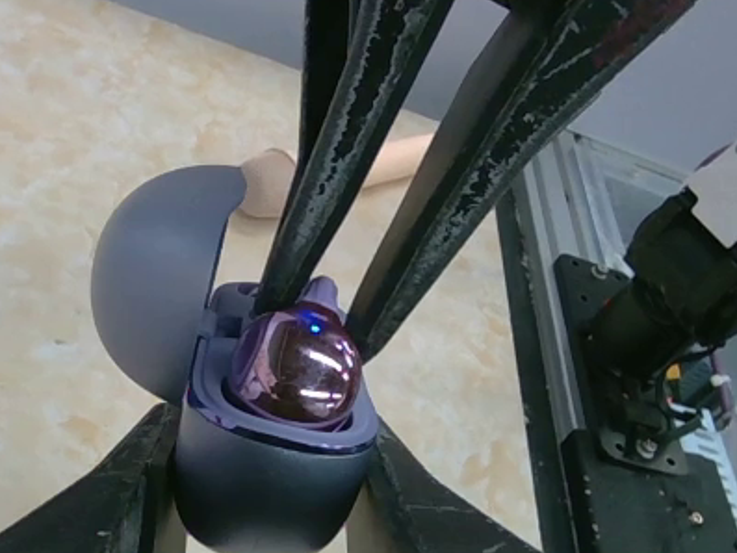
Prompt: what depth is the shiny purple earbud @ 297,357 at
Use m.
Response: 0.105 m.

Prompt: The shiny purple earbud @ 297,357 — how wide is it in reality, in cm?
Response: Maybe 1.6 cm.

